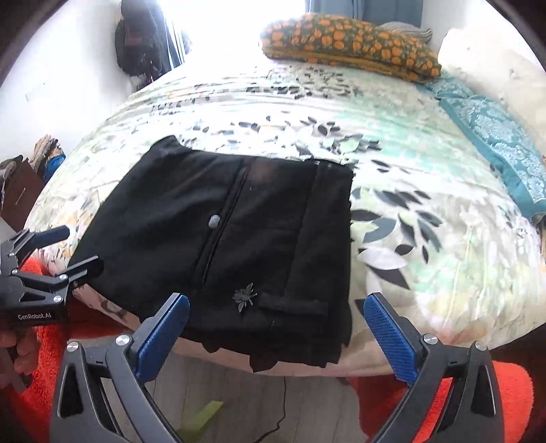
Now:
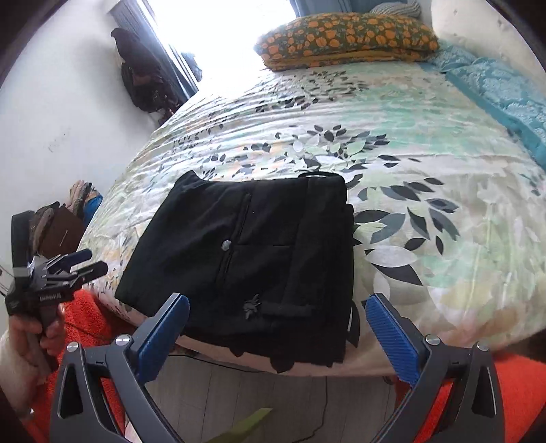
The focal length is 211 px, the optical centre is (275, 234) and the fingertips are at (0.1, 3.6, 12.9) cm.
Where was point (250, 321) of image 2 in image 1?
[244, 316]
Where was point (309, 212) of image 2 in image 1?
[319, 198]
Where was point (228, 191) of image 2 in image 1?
[218, 162]
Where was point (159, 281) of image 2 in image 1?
[123, 257]
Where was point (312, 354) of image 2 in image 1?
[305, 353]
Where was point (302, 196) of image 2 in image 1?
[309, 181]
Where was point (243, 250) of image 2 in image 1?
[234, 231]
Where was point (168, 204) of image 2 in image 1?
[140, 168]
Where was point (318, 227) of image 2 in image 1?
[328, 216]
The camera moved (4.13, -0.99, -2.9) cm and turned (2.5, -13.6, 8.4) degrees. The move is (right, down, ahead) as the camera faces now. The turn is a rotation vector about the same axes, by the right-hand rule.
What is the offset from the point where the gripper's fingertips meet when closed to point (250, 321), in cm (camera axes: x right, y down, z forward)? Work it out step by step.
Same point in image 1: (244, 316)
Lens distortion: small
Corrected for the turn = (244, 316) rotated by (-2.5, 13.6, -8.4) degrees = (307, 327)
Shift in x = 307 - 250 = 57 px
Pixels from centre = 307 - 275 = 32 px
Depth = (focal length × move right - pixels from centre × move ahead) / shift = (211 × 4.13 - 32 × (-2.9)) / 57 = (871.43 - (-92.8)) / 57 = 964.23 / 57 = 16.9 cm
Right of the camera ≈ -2.2 cm
Down from the camera ≈ 7.5 cm
Offset = (right, down, depth) - fingertips = (-2.2, 7.5, 16.9) - (0.1, 3.6, 12.9) = (-2.3, 3.9, 4.0) cm
If I closed now, would that point be between the fingertips? no
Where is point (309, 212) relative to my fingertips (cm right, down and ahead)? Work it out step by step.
Same point in image 1: (319, 198)
Lens distortion: small
Corrected for the turn = (319, 198) rotated by (-2.5, 13.6, -8.4) degrees = (369, 195)
Shift in x = 369 - 309 = 60 px
Pixels from centre = 369 - 275 = 94 px
Depth = (focal length × move right - pixels from centre × move ahead) / shift = (211 × 4.13 - 94 × (-2.9)) / 60 = (871.43 - (-272.6)) / 60 = 1144.03 / 60 = 19.1 cm
Right of the camera = (x - centre x) × depth / focal length = (309 - 275) × 19.1 / 211 = 3.1 cm
Down from the camera = (y - centre y) × depth / focal length = (212 - 234) × 19.1 / 211 = -2.0 cm
Offset = (right, down, depth) - fingertips = (3.1, -2.0, 19.1) - (0.1, 3.6, 12.9) = (3.0, -5.6, 6.2) cm
If I closed now, would that point be between the fingertips? no
